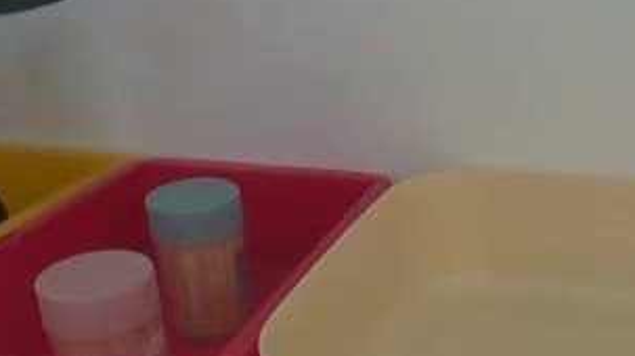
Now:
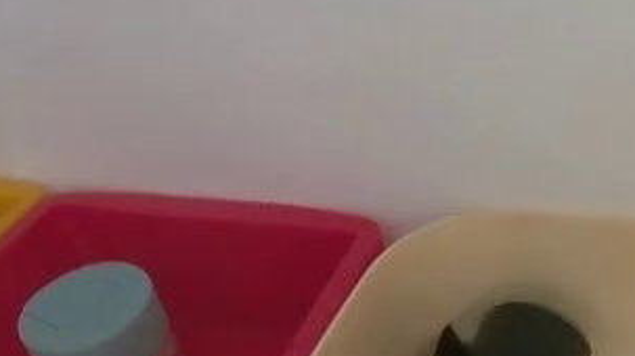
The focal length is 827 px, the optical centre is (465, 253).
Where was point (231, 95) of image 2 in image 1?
[288, 86]
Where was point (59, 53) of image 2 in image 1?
[161, 53]
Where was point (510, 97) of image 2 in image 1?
[488, 83]
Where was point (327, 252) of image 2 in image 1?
[347, 193]
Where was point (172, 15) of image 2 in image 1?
[256, 26]
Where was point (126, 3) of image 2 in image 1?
[223, 16]
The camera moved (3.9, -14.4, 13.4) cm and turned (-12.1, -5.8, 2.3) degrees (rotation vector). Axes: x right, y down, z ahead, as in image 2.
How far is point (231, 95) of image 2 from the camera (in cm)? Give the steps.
Match in image 1: (288, 86)
Lens distortion: small
With the camera's turn undone = (288, 86) rotated by (12.1, 5.8, -2.3) degrees = (355, -96)
Disparity in y = -96 - 95 = -191 px
Pixels from centre = -96 - 253 = -349 px
Depth = (focal length × move down - pixels from centre × move ahead) / disparity = (827 × (-14.4) - (-349) × 13.4) / (-191) = (-11908.8 - (-4676.6)) / (-191) = -7232.2 / (-191) = 37.9 cm
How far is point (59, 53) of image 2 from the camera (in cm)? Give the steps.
Match in image 1: (161, 53)
Lens distortion: small
With the camera's turn undone = (161, 53) rotated by (12.1, 5.8, -2.3) degrees = (223, -123)
Disparity in y = -123 - 53 = -176 px
Pixels from centre = -123 - 253 = -376 px
Depth = (focal length × move down - pixels from centre × move ahead) / disparity = (827 × (-14.4) - (-376) × 13.4) / (-176) = (-11908.8 - (-5038.4)) / (-176) = -6870.4 / (-176) = 39.0 cm
